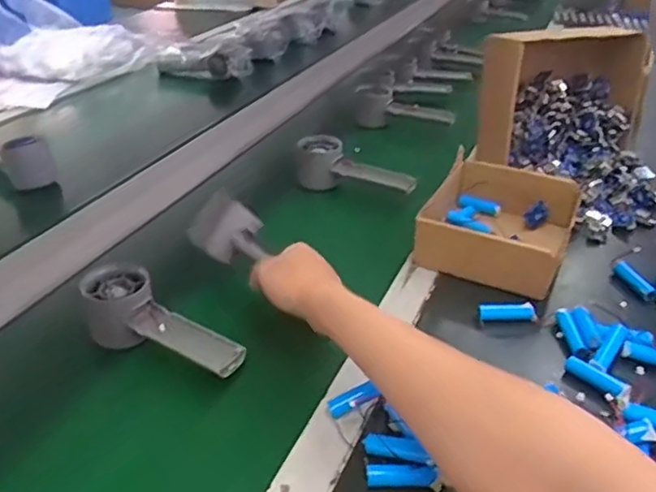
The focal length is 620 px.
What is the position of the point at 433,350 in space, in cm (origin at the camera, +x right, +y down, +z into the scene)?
(6.2, 6.2, 36.9)

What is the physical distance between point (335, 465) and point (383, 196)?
0.38 metres

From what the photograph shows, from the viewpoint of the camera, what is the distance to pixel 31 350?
0.52m

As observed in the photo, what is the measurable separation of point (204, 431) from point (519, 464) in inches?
11.03

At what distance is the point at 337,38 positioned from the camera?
1.43 m

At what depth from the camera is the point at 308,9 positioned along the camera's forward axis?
4.479ft

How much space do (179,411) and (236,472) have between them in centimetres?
6.7

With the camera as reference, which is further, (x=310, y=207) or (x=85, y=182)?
(x=85, y=182)

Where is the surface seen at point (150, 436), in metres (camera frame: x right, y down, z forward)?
(-0.142, 0.153, 0.498)

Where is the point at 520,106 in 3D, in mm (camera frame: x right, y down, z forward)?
(248, -180, 801)

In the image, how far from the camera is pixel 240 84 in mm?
1155

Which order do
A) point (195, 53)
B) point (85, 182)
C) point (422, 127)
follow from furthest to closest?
point (85, 182)
point (195, 53)
point (422, 127)

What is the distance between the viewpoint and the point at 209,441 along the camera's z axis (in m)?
0.50

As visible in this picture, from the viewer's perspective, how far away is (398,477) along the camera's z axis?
16.18 inches

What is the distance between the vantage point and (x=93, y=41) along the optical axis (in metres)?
1.14

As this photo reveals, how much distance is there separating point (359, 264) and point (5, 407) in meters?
0.43

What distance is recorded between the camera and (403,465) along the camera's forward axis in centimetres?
41.7

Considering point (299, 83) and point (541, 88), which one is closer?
point (541, 88)

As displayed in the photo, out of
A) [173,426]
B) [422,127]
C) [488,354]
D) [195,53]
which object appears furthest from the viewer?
[195,53]

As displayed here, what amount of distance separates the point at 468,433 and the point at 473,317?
26.0cm

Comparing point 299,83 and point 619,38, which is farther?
point 299,83

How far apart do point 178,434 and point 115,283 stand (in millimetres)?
142

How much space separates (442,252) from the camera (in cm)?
61.9
